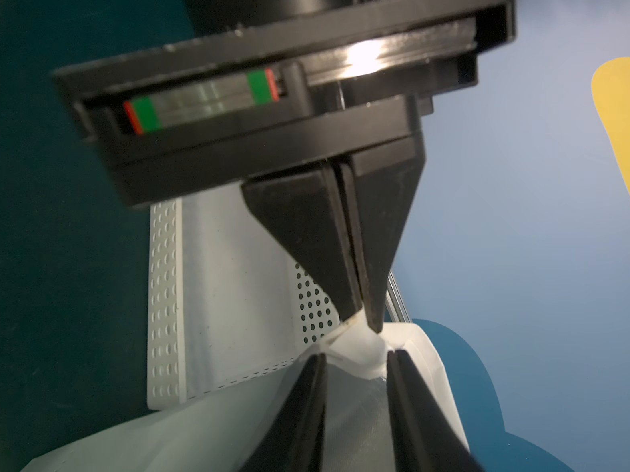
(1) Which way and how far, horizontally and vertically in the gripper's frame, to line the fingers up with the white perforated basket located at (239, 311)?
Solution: 15.5 cm to the left / 17.7 cm down.
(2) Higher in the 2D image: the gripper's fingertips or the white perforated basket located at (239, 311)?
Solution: The white perforated basket located at (239, 311).
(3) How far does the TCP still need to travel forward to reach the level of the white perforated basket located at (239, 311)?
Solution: Roughly 21.1 cm.
